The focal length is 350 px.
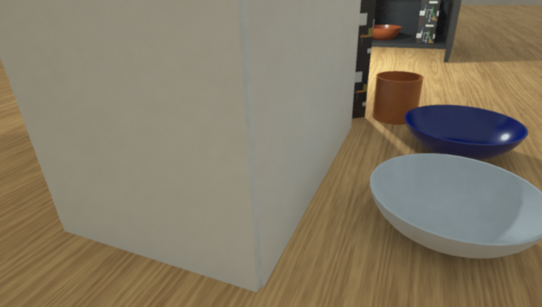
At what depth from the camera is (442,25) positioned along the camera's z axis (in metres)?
1.58

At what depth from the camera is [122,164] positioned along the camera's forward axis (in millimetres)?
331

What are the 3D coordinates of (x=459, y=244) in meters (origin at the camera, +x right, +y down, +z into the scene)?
(0.171, 0.082, 0.317)

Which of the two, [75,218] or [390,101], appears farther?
[390,101]

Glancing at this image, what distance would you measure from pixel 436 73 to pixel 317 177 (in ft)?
2.49

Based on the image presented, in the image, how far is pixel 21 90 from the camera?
0.34m

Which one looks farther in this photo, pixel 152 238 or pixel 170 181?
pixel 152 238

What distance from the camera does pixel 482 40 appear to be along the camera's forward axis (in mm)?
1538

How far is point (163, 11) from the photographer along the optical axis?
24.4cm

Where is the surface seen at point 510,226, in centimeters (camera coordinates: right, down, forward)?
(26.7, 8.1, 38.9)

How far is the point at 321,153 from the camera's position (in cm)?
48.4

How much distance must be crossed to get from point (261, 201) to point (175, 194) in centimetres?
8.2

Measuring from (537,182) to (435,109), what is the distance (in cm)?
21.2

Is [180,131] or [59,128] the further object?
[59,128]

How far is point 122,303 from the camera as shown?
32.7 cm

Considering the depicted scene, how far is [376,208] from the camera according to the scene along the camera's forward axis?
1.476ft

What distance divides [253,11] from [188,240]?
0.724 feet

